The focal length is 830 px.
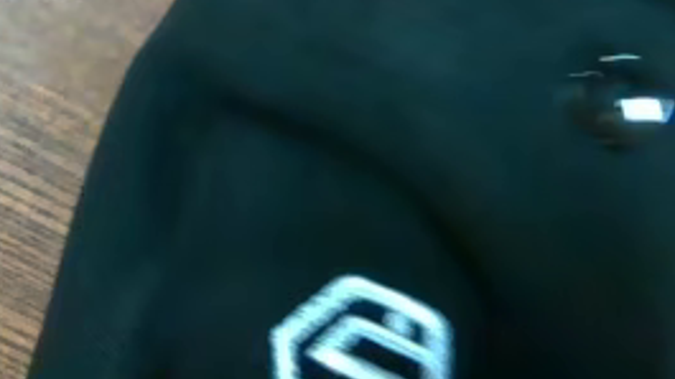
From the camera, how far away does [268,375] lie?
126 mm

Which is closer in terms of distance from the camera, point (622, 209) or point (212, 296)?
point (212, 296)

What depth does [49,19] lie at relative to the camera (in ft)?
0.414

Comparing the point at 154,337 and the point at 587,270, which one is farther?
the point at 587,270

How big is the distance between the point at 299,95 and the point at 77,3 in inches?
1.52

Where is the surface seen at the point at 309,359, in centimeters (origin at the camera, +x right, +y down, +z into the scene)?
(-0.5, 2.5, 12.7)

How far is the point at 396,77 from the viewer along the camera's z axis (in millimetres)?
133

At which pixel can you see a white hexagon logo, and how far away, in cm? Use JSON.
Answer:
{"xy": [362, 370], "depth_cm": 12.9}

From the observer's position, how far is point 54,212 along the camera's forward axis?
13.0 cm

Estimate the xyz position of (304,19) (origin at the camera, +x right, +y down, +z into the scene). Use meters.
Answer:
(-0.005, -0.027, 0.130)

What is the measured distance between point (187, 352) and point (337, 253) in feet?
0.090

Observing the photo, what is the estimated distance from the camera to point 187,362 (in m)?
0.124

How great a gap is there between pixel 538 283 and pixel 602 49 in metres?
0.039

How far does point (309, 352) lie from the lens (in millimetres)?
127

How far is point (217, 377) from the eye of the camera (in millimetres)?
124

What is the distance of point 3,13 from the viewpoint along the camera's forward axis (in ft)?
0.406

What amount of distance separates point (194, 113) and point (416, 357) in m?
0.050
